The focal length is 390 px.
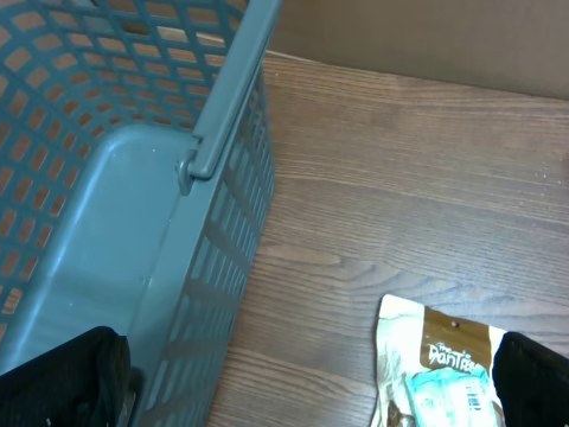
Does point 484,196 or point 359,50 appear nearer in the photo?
point 484,196

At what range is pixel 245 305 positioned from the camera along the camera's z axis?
0.430 m

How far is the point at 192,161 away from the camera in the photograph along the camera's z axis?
174 mm

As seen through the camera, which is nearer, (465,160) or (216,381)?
(216,381)

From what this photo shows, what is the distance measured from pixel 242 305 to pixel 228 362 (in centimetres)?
6.1

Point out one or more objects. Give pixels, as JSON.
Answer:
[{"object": "blue-grey mesh basket", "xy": [103, 178]}]

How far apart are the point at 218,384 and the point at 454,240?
300 mm

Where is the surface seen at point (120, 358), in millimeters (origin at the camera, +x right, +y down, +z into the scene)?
(-42, 37, 100)

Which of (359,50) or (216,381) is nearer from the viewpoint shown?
(216,381)

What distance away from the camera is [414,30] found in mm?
432

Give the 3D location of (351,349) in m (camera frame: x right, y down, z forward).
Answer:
(0.071, 0.142, 0.400)

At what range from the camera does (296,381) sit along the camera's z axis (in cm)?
39.7

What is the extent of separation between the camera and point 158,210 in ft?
1.518

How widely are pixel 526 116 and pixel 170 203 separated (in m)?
0.447

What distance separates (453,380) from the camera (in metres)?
0.338

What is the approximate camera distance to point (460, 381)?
1.103ft

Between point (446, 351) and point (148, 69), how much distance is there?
1.279 ft

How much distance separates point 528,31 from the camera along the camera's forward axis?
38.9 cm
